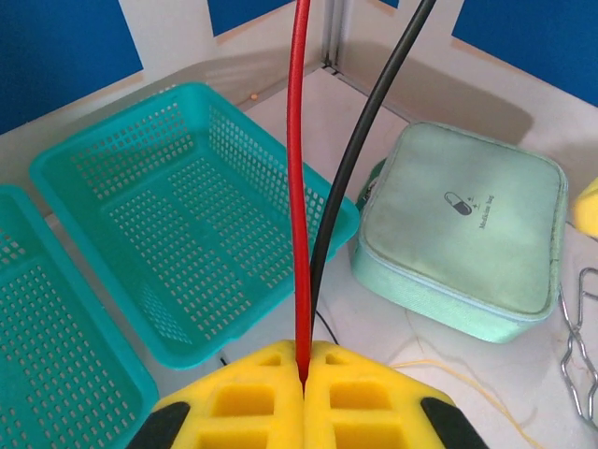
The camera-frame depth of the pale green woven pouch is 42.5 centimeters.
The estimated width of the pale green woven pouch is 22.5 centimeters.
